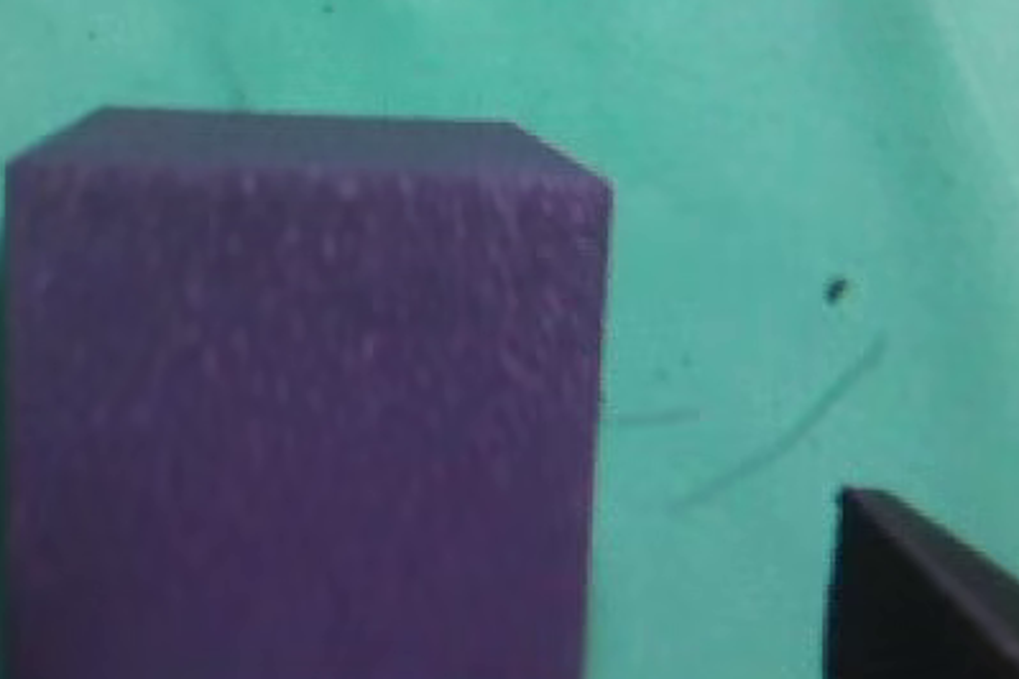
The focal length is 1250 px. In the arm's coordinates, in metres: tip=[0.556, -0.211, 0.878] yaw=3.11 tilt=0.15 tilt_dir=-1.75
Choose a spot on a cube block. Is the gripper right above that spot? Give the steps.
Cube block: pixel (305, 458)
Where the gripper would land: (366, 474)
Error right in the picture ~ -0.005 m
Error up in the picture ~ 0.003 m
Picture right, in the arm's axes = (cos(yaw), sin(yaw)) = (cos(3.11), sin(3.11)) = (-1.000, 0.032)
Picture up, in the arm's axes = (-sin(yaw), cos(yaw)) = (-0.032, -1.000)
Move = error right * picture right + error up * picture up = -0.005 * (-1.000, 0.032) + 0.003 * (-0.032, -1.000) = (0.005, -0.003) m
Goal = tip + move = (0.556, -0.211) + (0.005, -0.003) = (0.561, -0.214) m
Length of the move = sqrt(0.005**2 + (-0.003)**2) = 0.006 m
Lined up (within 0.02 m)? 0.006 < 0.02, so yes
